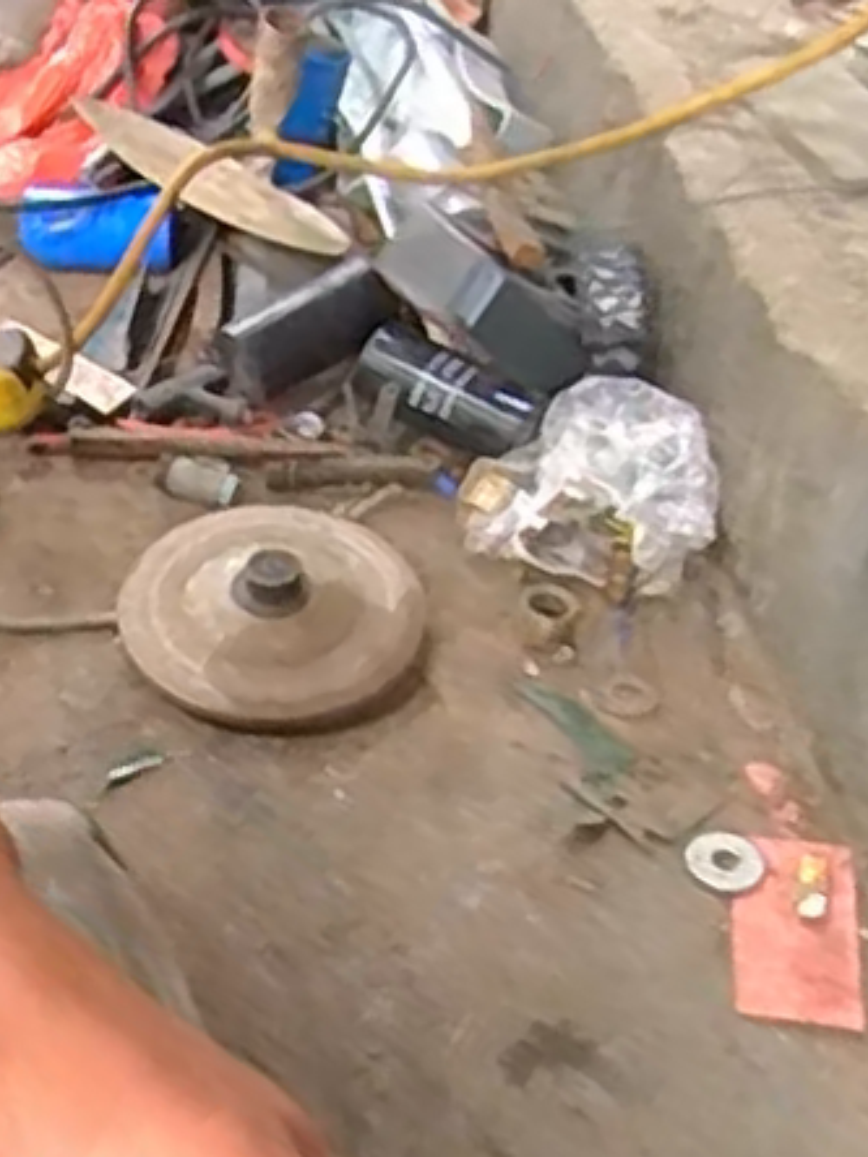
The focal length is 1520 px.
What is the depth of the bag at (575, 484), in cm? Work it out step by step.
Edges: (462, 493), (719, 491)
Physical size ~ 12.8 cm
Size in the image = sqrt((719 - 462)**2 + (493 - 491)**2) = 257 px
Depth = focal length * physical size / size in the image = 1520 * 12.8 / 257 = 75.7 cm
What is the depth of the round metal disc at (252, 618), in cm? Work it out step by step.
Edges: (115, 618), (430, 618)
Physical size ~ 15.0 cm
Size in the image = 430 - 115 = 315 px
Depth = focal length * physical size / size in the image = 1520 * 15.0 / 315 = 72.4 cm
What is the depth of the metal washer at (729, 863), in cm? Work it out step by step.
Edges: (683, 863), (765, 863)
Physical size ~ 3.4 cm
Size in the image = 765 - 683 = 82 px
Depth = focal length * physical size / size in the image = 1520 * 3.4 / 82 = 63.0 cm
